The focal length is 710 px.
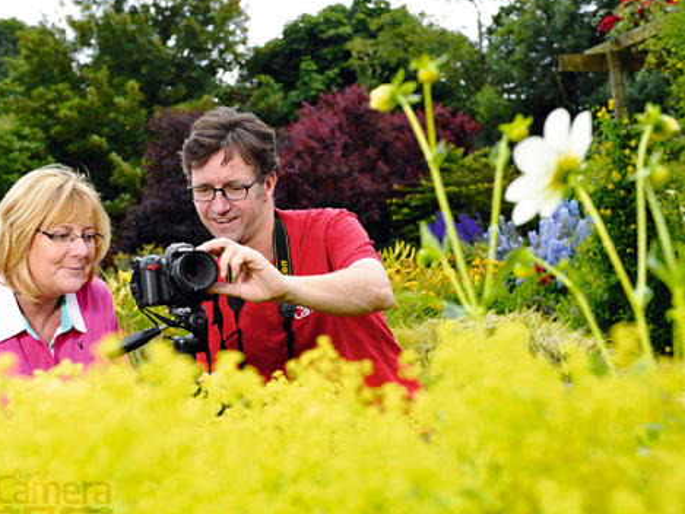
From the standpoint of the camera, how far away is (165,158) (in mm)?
12151

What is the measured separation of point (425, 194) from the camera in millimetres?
12880

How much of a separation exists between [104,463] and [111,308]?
2.23m

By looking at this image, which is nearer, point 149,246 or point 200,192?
point 200,192

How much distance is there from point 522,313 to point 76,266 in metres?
4.69

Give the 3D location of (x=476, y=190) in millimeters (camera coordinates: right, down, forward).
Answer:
(2619, -1298, 13765)

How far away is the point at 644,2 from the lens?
849cm

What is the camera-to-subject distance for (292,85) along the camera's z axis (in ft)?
66.7

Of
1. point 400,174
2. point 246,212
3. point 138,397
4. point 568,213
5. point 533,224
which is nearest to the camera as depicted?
point 138,397

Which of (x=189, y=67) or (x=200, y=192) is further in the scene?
(x=189, y=67)

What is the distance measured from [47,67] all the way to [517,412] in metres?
19.8

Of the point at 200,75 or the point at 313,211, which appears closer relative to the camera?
the point at 313,211

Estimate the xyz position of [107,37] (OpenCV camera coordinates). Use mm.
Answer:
(-6106, -5708, 18128)

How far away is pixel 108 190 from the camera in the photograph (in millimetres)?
16798

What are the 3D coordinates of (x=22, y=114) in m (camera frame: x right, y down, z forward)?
(-7.80, -3.47, 17.05)

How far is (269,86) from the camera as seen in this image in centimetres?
1878

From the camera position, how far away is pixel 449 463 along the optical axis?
26.8 inches

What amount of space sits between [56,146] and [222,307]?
16.4 metres

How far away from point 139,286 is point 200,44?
17.9 m

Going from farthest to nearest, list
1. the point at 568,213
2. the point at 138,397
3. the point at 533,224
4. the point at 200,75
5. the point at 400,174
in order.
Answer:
the point at 200,75 > the point at 400,174 > the point at 533,224 > the point at 568,213 > the point at 138,397

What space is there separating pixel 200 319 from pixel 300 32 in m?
19.5

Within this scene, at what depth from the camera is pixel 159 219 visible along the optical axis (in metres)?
11.5

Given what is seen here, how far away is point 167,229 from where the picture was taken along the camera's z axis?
11.5 meters
